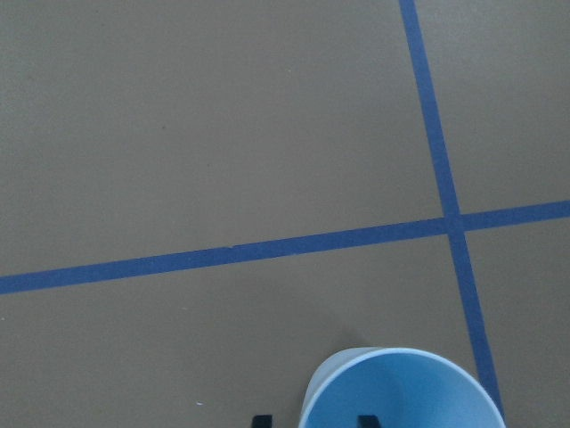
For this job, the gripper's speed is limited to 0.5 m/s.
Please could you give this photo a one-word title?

Cup

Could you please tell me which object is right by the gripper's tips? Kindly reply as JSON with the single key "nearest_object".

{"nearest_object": "light blue cup"}

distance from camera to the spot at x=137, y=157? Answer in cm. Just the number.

24.8

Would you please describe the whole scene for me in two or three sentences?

A plain greyish-brown surface is crossed by two dark blue lines that meet towards the right. A light blue cup is partly in view at the lower right, and two dark gripper tips show at the bottom edge.

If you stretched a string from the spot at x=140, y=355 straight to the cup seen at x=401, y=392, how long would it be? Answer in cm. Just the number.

14.4

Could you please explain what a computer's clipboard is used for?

A clipboard temporarily holds text or other data that has been copied or cut so that it can be pasted elsewhere.

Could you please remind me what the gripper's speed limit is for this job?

The gripper's speed limit for this job is 0.5 m/s.

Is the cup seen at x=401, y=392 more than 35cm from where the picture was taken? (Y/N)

N.

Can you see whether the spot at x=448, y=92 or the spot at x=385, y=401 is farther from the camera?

spot at x=448, y=92

